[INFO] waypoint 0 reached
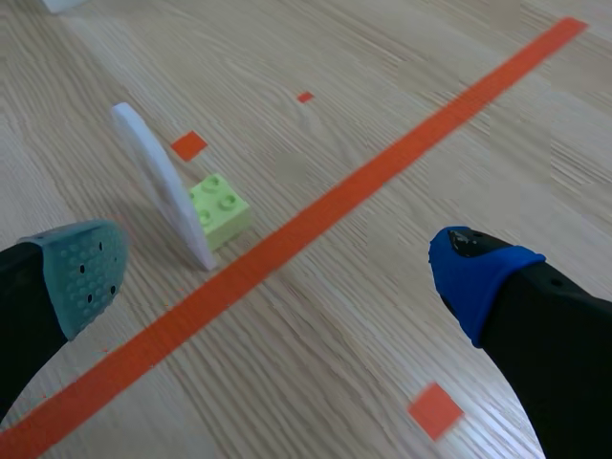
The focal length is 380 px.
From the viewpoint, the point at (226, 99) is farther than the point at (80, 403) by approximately 0.10 meters.
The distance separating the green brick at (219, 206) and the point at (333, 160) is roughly 0.08 meters.
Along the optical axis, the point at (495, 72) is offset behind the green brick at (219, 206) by 0.08 meters.
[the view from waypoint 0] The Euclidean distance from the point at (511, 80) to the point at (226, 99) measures 0.22 meters.
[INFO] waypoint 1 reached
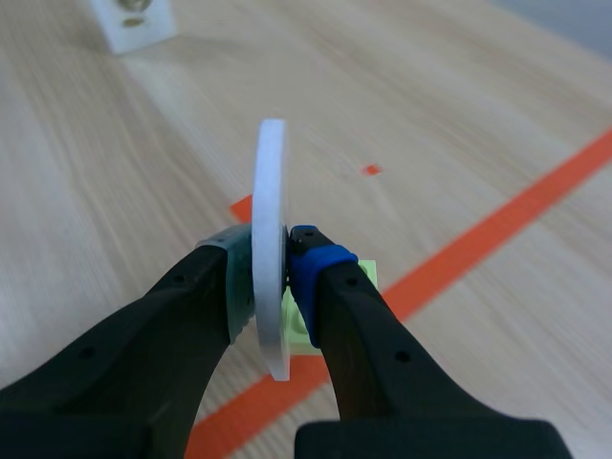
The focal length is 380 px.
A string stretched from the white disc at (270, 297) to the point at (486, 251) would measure 0.18 meters.
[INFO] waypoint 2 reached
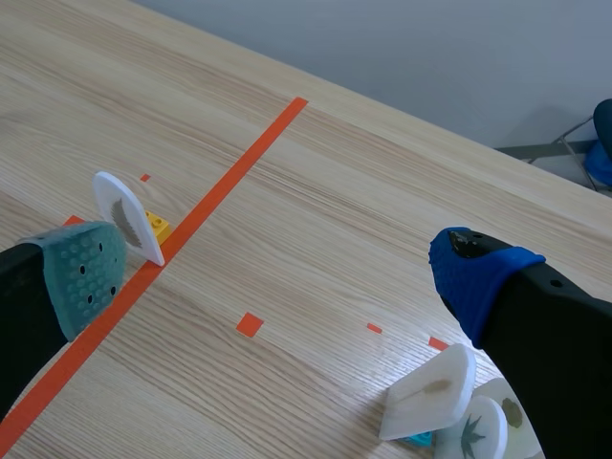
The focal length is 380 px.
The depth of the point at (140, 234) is 0.35 meters.
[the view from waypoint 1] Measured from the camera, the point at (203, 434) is 0.17 meters away.
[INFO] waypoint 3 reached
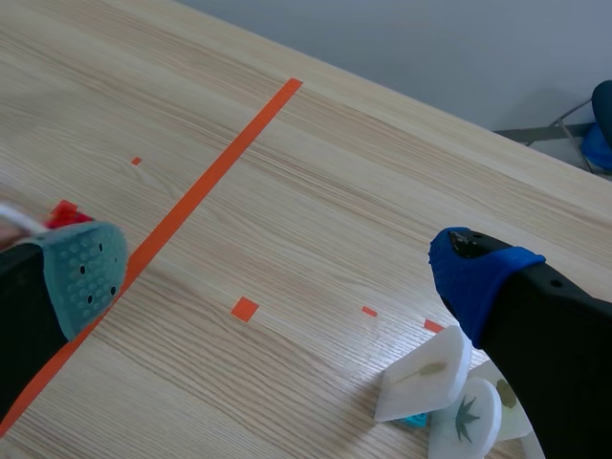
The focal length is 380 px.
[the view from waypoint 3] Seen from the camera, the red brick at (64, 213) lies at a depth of 0.38 meters.
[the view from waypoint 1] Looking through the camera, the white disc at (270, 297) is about 0.10 meters away.
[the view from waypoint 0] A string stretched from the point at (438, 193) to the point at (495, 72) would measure 0.13 meters.
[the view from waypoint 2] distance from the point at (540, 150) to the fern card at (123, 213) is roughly 1.71 meters
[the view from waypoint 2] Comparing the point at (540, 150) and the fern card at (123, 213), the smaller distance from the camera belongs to the fern card at (123, 213).
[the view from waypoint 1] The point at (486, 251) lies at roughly 0.23 meters from the camera.
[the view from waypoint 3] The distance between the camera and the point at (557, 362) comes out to 0.07 meters.
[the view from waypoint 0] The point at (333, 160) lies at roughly 0.25 meters from the camera.
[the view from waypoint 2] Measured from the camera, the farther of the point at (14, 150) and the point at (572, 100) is the point at (572, 100).
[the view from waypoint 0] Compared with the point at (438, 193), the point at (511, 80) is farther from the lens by 0.05 meters.
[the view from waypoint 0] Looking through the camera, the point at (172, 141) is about 0.26 meters away.
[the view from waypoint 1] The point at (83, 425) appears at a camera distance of 0.05 meters.
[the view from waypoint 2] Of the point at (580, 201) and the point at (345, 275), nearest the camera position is the point at (345, 275).
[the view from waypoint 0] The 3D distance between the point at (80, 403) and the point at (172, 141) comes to 0.17 meters.
